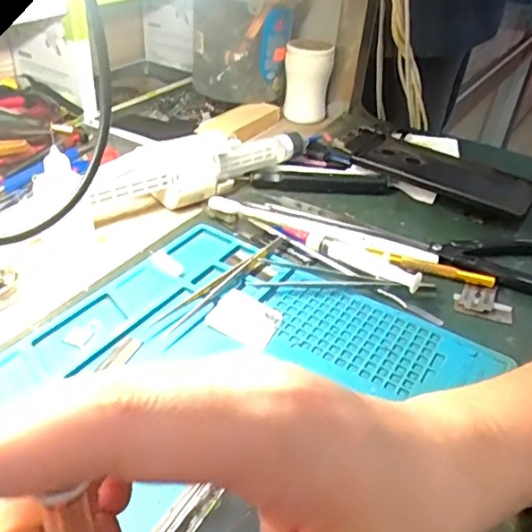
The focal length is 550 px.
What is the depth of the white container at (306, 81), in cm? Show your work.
Opposite edges: (311, 40), (302, 124)
Real size across the line of sight ≈ 10.1 cm
Size in the image = sqrt((311 - 302)^2 + (124 - 40)^2) = 84 px
Distance = focal length * real size / size in the image = 550 * 10.1 / 84 = 66.1 cm
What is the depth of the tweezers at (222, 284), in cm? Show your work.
Opposite edges: (159, 322), (276, 238)
Real size across the line of sight ≈ 9.9 cm
Size in the image = sqrt((276 - 159)^2 + (322 - 238)^2) = 144 px
Distance = focal length * real size / size in the image = 550 * 9.9 / 144 = 37.8 cm
